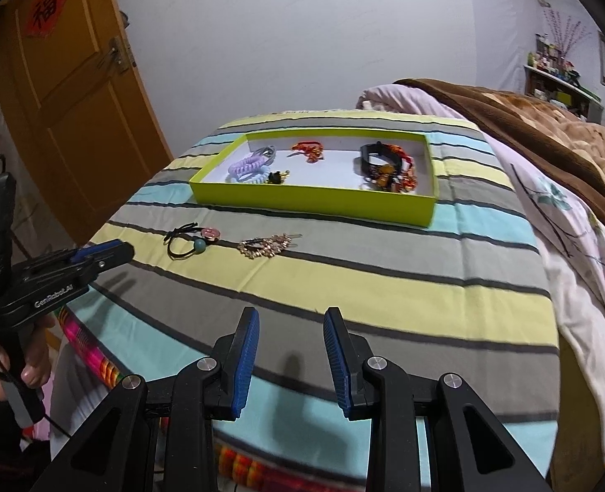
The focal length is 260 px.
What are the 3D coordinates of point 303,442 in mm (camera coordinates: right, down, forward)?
(2, 111, 113)

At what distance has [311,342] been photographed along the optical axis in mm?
161

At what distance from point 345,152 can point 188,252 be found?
0.815 ft

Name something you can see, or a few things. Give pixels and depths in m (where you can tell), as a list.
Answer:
- lime-green tray (312, 201): 0.245 m
- black band (374, 155)
- gold hair clip (268, 244): 0.234 m
- wooden door (67, 96)
- striped cloth (415, 284): 0.180 m
- brown blanket (540, 125)

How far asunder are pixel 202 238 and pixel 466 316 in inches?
9.86

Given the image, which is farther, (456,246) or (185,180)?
(185,180)

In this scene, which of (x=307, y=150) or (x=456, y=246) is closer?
(x=456, y=246)

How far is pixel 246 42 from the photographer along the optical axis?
0.981m

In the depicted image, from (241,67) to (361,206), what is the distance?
1288mm

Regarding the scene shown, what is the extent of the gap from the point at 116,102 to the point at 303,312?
121.3 cm

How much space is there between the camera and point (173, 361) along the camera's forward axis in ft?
0.524

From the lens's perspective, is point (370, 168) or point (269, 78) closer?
point (370, 168)

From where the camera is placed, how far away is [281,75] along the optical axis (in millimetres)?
1141

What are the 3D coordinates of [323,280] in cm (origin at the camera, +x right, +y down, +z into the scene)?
(1.6, 2.7, 19.7)

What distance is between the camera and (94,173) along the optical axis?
98.1 cm

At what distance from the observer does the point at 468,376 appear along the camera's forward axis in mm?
121

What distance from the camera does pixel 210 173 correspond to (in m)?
0.327

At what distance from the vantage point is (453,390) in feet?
0.197
